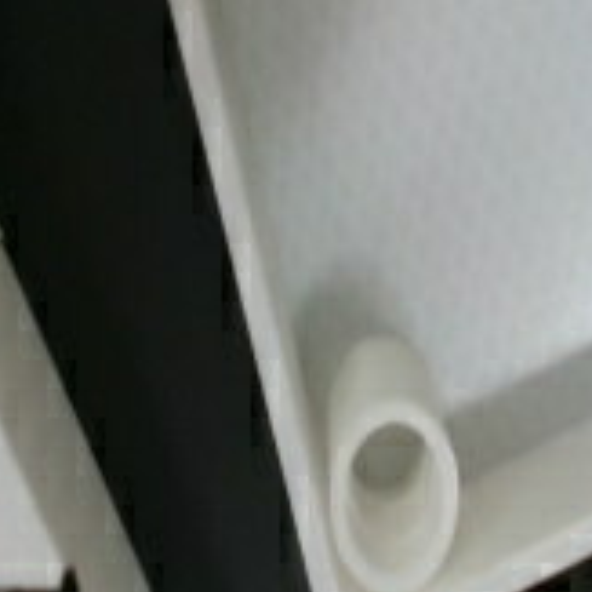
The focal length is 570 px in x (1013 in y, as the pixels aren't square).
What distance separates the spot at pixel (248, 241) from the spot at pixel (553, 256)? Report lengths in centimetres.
9

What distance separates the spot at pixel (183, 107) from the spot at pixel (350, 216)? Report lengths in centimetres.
5

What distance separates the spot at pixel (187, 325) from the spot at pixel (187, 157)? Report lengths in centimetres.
3

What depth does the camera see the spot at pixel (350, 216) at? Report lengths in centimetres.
16

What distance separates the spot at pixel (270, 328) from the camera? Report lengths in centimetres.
15

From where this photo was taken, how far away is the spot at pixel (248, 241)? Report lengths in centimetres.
14

